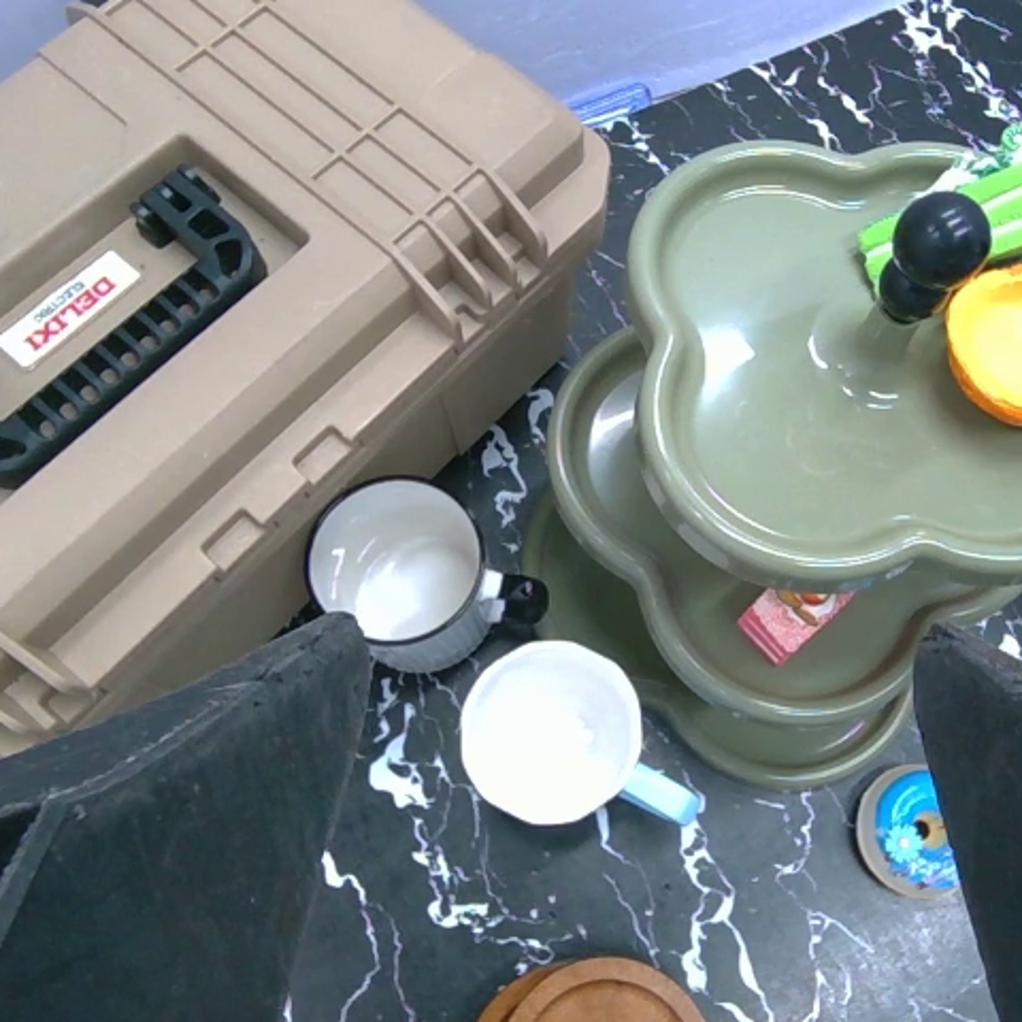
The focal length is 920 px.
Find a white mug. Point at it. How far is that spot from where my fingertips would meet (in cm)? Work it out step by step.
Where the fingertips would meet: pixel (636, 629), depth: about 14.9 cm
White mug: pixel (552, 714), depth: about 42.5 cm
Forward = object depth - fingertip depth = 42.5 - 14.9 = 27.6 cm
Right of the fingertips: about -4.3 cm
Down from the fingertips: about 7.2 cm
Straight-line distance = sqrt(forward^2 + right^2 + down^2) = sqrt(27.6^2 + (-4.3)^2 + 7.2^2) = 28.8 cm
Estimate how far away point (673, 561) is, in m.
0.418
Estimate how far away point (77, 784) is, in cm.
7.8
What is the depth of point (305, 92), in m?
0.399
